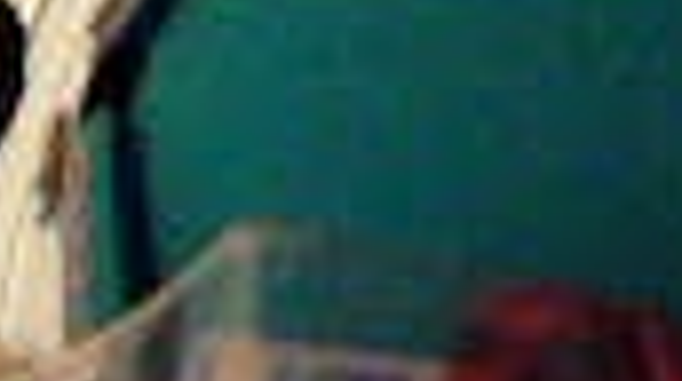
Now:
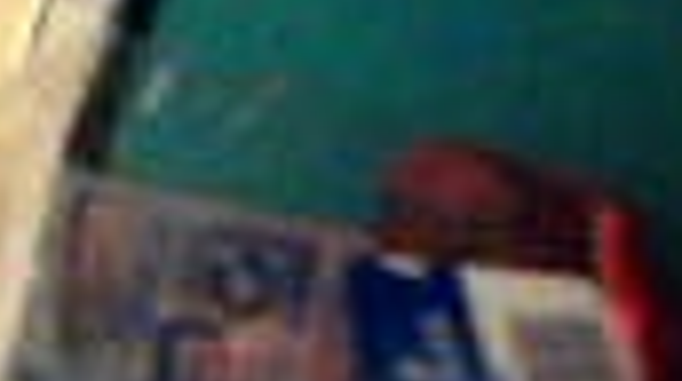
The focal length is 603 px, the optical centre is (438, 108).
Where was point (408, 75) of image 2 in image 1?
[462, 38]
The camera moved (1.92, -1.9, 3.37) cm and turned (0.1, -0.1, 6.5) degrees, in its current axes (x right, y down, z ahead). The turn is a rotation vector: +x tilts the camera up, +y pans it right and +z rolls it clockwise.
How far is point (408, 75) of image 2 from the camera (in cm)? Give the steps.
Same point in image 1: (462, 38)
Lens distortion: small
Corrected for the turn = (462, 38) rotated by (-0.1, 0.1, -6.5) degrees = (455, 37)
Disparity in x = 455 - 408 = 47 px
Pixels from centre = 455 - 438 = 17 px
Depth = (focal length × move right - pixels from centre × move ahead) / disparity = (603 × 1.92 - 17 × 3.37) / 47 = (1157.76 - 57.29) / 47 = 1100.47 / 47 = 23.4 cm
